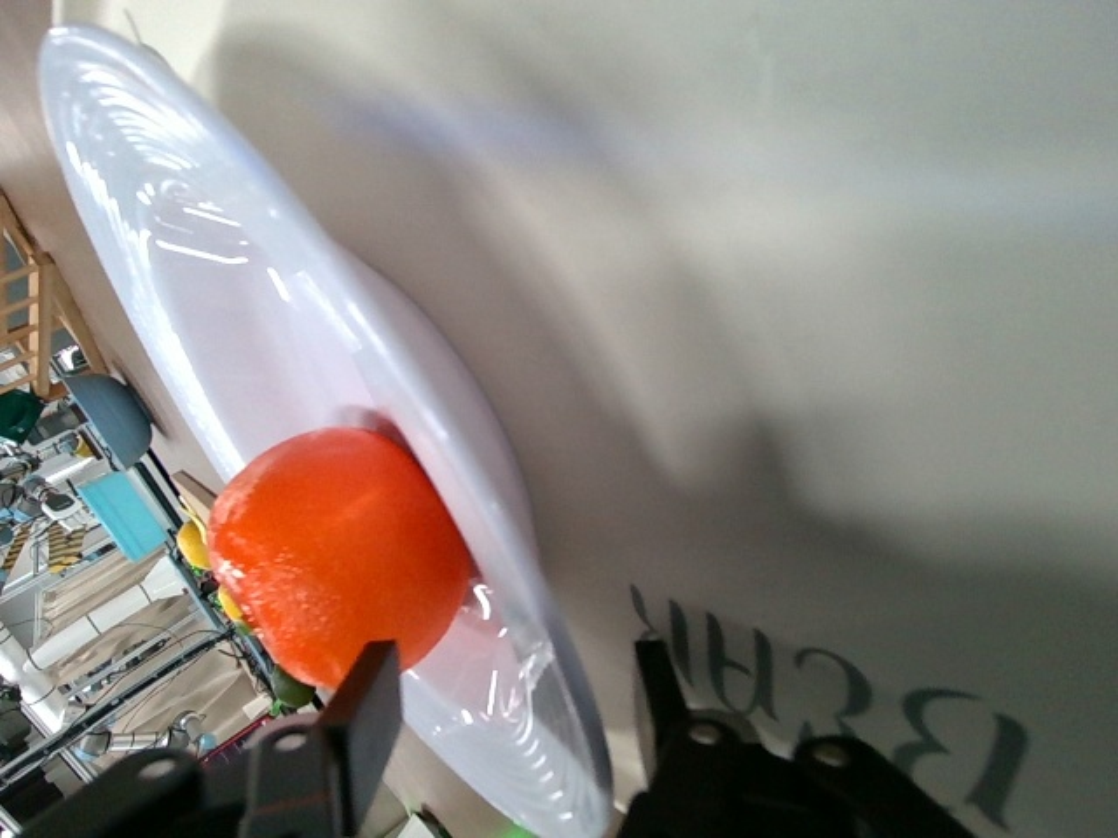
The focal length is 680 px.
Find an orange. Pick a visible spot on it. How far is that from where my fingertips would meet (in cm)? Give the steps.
Where the fingertips would meet: at (518, 667), depth ≈ 16.4 cm
Orange: at (339, 554), depth ≈ 16.9 cm
Ahead = object depth - fingertip depth = 16.9 - 16.4 = 0.5 cm
Right of the fingertips ≈ -4.5 cm
Down from the fingertips ≈ -2.7 cm
Straight-line distance = √(ahead² + right² + down²) = √(0.5² + (-4.5)² + (-2.7)²) = 5.3 cm
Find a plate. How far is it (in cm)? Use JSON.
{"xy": [273, 339], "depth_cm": 22.1}
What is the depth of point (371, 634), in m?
0.172
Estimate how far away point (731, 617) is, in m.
0.128
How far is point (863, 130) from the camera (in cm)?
6.6
